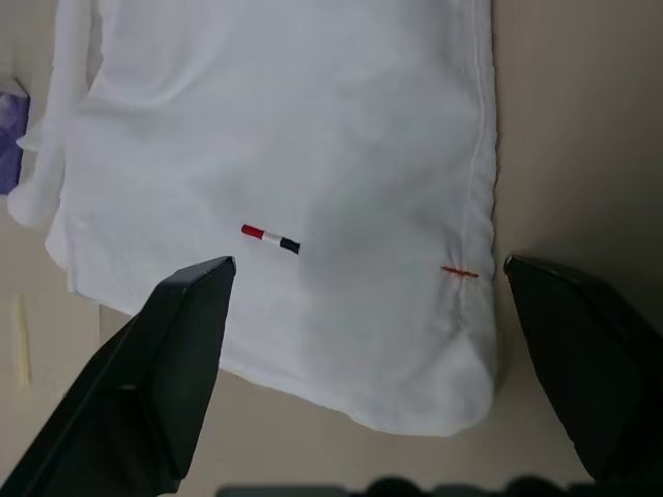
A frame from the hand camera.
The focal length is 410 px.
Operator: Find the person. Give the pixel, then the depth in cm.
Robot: Person not visible
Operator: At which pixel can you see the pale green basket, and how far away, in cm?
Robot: Not in view
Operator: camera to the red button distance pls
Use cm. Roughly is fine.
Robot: Not in frame
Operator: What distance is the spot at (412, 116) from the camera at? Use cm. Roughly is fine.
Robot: 10 centimetres
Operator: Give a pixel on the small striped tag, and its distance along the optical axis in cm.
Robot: (270, 238), 14 centimetres
